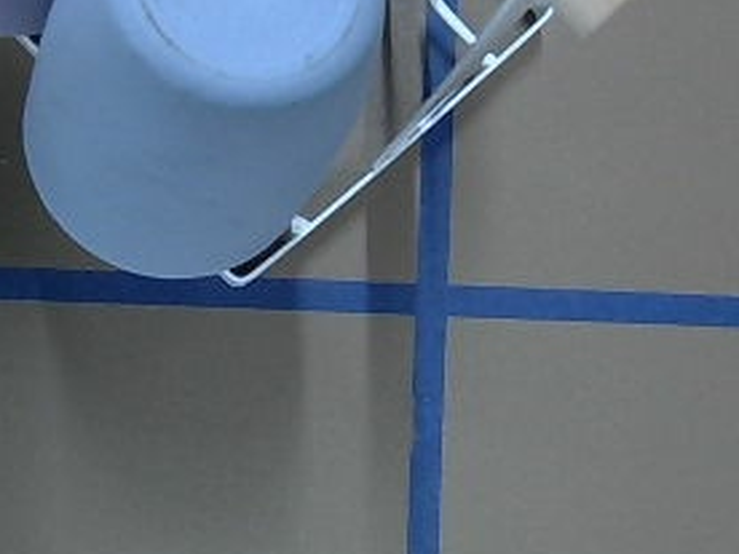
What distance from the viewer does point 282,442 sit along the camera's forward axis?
14.86 inches

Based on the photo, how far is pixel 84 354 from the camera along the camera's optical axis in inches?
14.57

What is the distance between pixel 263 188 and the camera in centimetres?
25.6

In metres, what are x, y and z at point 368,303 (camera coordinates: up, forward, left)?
(-0.008, 0.386, 0.001)

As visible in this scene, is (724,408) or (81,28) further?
(724,408)

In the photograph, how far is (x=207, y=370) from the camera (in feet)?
1.233

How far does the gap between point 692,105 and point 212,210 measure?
0.204m

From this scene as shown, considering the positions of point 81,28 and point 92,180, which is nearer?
point 81,28

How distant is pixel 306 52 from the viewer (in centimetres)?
22.6

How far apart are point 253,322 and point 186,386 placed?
0.029 metres

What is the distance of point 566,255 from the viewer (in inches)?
15.66

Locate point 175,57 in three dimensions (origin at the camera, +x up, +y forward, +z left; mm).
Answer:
(39, 220, 35)

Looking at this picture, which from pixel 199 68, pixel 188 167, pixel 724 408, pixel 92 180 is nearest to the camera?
pixel 199 68

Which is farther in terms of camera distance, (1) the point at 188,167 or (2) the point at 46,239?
(2) the point at 46,239

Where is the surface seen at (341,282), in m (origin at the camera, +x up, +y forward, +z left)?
(-0.002, 0.385, 0.009)

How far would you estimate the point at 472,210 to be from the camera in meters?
0.394

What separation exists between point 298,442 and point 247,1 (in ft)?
0.601

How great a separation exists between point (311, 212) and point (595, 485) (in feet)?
0.402

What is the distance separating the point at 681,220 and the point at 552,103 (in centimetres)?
5.5

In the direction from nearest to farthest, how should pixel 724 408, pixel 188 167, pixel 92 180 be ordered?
pixel 188 167
pixel 92 180
pixel 724 408

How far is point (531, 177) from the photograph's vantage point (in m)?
0.398

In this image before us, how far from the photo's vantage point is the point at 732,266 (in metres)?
0.406

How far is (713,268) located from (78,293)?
19.9 centimetres
